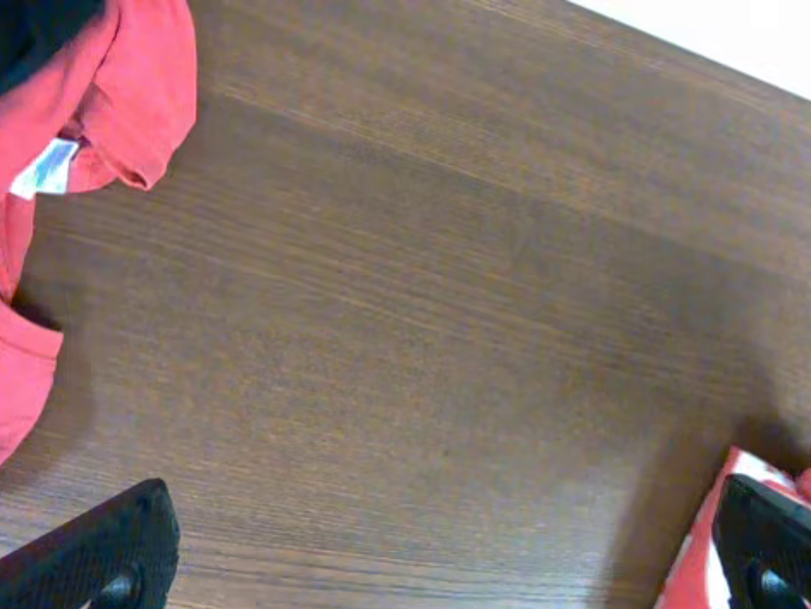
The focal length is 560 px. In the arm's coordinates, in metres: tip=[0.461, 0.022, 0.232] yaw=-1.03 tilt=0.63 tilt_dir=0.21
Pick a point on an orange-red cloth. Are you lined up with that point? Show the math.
Orange-red cloth: at (110, 97)
Going straight down, the gripper lands at: (353, 421)
Error right in the image ≈ -0.132 m
Error up in the image ≈ 0.167 m
Image right, in the arm's axes = (cos(yaw), sin(yaw)) = (cos(-1.03), sin(-1.03)) = (0.515, -0.857)
Image up, in the arm's axes = (-sin(yaw), cos(yaw)) = (0.857, 0.515)
Move = error right × image right + error up × image up = -0.132 × (0.515, -0.857) + 0.167 × (0.857, 0.515) = (0.075, 0.199) m
Target = tip + move = (0.461, 0.022) + (0.075, 0.199) = (0.536, 0.221) m
Length of the move = √(0.075² + 0.199²) = 0.213 m
Lined up (within 0.02 m)? 0.213 ≥ 0.02, so no
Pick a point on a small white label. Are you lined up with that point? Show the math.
Small white label: at (42, 179)
Going straight down, the gripper lands at: (353, 421)
Error right in the image ≈ -0.170 m
Error up in the image ≈ 0.127 m
Image right, in the arm's axes = (cos(yaw), sin(yaw)) = (cos(-1.03), sin(-1.03)) = (0.515, -0.857)
Image up, in the arm's axes = (-sin(yaw), cos(yaw)) = (0.857, 0.515)
Move = error right × image right + error up × image up = -0.170 × (0.515, -0.857) + 0.127 × (0.857, 0.515) = (0.021, 0.211) m
Target = tip + move = (0.461, 0.022) + (0.021, 0.211) = (0.482, 0.233) m
Length of the move = √(0.021² + 0.211²) = 0.212 m
Lined up (within 0.02 m)? 0.212 ≥ 0.02, so no
